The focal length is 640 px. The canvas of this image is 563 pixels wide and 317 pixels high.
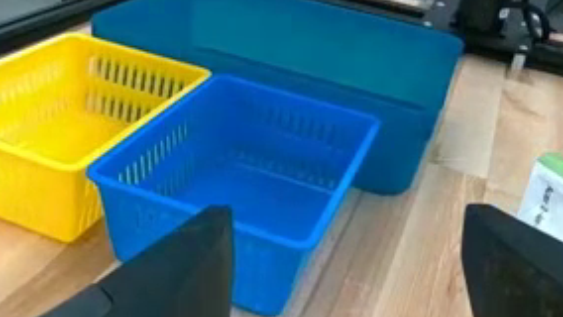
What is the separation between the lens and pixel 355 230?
389mm

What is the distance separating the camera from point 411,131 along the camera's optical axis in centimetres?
39.8

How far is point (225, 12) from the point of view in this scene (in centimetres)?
59.9

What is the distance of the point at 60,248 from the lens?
336 millimetres

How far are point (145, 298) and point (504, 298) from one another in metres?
0.05

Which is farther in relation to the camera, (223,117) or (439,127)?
(439,127)

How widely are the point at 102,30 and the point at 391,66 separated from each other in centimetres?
25.0

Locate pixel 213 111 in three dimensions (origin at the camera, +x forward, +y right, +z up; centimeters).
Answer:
(41.4, -4.4, 3.0)

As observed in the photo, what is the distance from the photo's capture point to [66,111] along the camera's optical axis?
436mm

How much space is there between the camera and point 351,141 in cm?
40.0

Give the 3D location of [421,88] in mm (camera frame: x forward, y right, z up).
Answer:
(563, 124, 63)

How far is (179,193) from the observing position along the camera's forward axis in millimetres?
389

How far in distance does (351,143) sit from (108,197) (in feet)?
0.54

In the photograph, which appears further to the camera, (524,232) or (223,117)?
(223,117)

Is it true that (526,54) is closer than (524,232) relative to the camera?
No

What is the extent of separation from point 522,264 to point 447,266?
297 millimetres

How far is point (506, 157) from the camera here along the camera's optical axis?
0.51 meters

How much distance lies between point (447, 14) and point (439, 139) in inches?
11.19

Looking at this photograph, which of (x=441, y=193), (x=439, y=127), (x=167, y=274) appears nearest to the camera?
(x=167, y=274)

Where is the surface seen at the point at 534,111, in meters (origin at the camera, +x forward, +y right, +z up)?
(0.599, 0.239, 0.044)

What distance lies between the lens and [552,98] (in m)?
0.64

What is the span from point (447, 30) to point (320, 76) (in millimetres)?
216

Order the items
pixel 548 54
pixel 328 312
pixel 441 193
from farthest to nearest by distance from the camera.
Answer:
pixel 548 54, pixel 441 193, pixel 328 312
